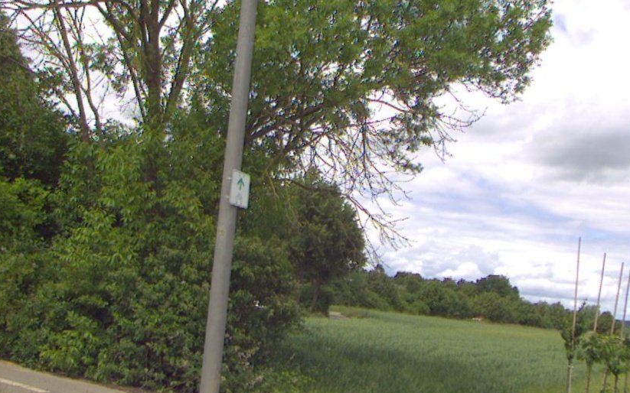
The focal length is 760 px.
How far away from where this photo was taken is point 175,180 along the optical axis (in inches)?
620

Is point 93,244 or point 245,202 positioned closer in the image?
point 245,202

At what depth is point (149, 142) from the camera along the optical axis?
1430cm

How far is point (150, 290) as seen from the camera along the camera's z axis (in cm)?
1308

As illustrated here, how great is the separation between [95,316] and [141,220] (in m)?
2.24

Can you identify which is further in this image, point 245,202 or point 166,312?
point 166,312

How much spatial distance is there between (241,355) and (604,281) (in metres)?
7.54

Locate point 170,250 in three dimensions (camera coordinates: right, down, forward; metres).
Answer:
(-2.61, 0.92, 13.44)

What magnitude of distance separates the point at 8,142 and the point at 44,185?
129 cm

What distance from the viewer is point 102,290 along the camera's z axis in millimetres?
13285

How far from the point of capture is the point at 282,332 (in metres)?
14.2

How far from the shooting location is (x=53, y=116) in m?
19.2

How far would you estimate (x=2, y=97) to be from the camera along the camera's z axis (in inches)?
676

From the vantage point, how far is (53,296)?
539 inches

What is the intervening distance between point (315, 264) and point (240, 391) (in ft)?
148

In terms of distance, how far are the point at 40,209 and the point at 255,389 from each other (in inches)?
297

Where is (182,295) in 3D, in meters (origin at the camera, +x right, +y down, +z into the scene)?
(-2.33, 1.67, 13.09)

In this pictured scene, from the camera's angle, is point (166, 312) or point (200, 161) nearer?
point (166, 312)

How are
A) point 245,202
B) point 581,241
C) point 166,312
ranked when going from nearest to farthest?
point 245,202, point 166,312, point 581,241

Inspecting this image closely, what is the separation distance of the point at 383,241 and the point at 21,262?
10020 millimetres

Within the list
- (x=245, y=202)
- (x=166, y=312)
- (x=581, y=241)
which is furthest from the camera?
(x=581, y=241)

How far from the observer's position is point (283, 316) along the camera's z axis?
1374 cm

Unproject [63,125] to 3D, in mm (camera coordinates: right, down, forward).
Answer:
(-6511, -1734, 19563)
